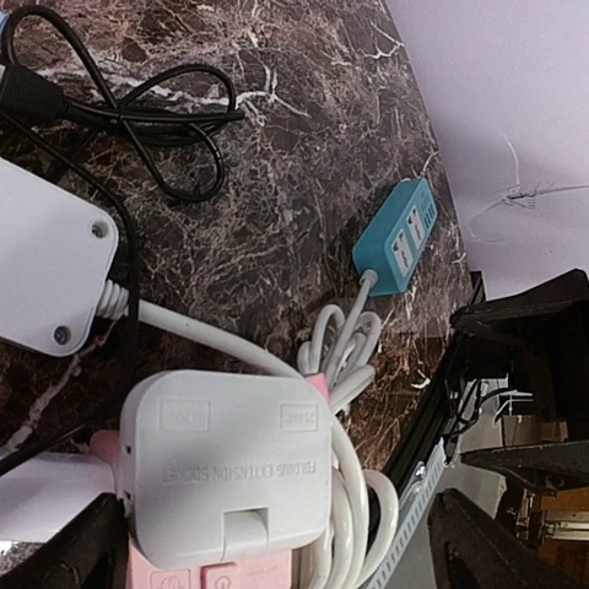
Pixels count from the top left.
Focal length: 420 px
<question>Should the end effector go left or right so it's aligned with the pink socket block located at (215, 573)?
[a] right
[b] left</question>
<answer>[b]</answer>
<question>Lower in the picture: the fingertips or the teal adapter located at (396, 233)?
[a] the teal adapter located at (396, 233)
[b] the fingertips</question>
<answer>[b]</answer>
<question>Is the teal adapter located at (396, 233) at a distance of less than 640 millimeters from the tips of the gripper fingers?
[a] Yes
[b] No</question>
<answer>[a]</answer>
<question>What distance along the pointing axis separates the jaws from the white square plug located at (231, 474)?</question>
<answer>16 millimeters</answer>
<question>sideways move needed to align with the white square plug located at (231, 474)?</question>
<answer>15 millimeters left</answer>
